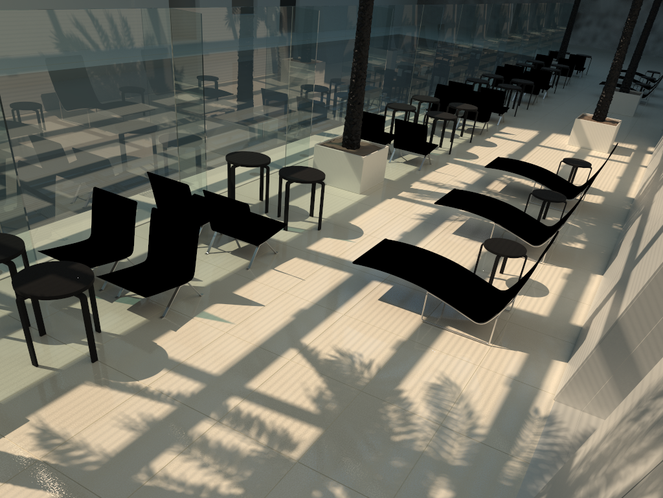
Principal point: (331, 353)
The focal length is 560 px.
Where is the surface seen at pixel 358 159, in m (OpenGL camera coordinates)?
(0.46, 3.34, -9.68)

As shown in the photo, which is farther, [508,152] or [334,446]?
[508,152]

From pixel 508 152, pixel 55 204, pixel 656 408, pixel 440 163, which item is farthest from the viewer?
pixel 508 152

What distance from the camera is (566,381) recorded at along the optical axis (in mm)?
5513

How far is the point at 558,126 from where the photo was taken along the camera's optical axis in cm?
1635

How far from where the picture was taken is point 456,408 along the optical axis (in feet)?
17.6

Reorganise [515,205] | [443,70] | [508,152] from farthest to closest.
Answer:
[443,70]
[508,152]
[515,205]

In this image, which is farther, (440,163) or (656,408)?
(440,163)

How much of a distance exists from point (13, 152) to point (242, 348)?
10.8 feet

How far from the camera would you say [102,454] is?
447 centimetres

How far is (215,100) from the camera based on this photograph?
8.46 metres

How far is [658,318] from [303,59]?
7.45 metres

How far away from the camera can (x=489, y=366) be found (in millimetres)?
5992

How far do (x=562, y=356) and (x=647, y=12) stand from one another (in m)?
41.3

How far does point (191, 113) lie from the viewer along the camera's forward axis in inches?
304

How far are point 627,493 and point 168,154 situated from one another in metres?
7.53

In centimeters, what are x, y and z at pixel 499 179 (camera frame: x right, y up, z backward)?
(343, 356, -1152)

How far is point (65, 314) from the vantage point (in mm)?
6015

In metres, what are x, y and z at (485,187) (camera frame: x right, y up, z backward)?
(3.00, 3.23, -10.98)

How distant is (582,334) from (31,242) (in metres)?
6.19

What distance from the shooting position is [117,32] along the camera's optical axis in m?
6.63

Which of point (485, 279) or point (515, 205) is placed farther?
point (515, 205)

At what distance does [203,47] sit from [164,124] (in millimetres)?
1241
